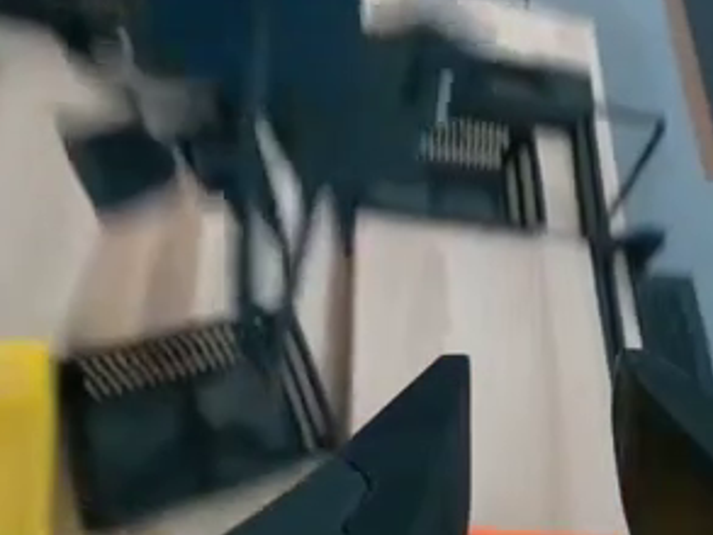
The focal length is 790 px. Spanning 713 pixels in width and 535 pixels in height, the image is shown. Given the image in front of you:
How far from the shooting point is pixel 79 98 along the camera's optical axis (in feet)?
2.235

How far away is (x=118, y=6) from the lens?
2.392ft

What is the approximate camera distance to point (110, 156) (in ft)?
1.063

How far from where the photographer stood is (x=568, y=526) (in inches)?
20.20

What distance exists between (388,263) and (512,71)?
30.2 cm

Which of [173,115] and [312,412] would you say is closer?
[173,115]

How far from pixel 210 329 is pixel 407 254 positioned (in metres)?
0.156

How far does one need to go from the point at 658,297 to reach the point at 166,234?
689mm

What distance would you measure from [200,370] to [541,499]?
0.253 m

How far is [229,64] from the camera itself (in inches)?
9.61

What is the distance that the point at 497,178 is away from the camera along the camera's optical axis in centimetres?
71.2

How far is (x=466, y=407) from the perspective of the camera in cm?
9.0

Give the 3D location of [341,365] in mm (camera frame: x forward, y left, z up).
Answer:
(589, 9, -73)

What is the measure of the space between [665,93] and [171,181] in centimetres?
211.1

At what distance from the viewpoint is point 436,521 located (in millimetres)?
65

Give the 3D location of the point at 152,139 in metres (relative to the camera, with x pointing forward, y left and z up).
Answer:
(0.331, 0.082, 0.052)

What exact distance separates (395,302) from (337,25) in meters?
0.352

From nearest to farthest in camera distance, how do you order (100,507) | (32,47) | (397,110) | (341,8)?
(341,8) < (397,110) < (100,507) < (32,47)

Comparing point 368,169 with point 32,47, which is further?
point 32,47

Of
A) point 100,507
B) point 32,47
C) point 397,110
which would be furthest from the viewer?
point 32,47

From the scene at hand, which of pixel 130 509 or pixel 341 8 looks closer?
pixel 341 8

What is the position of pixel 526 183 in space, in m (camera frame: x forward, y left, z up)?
(0.713, -0.159, 0.078)

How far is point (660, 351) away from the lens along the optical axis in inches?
38.64
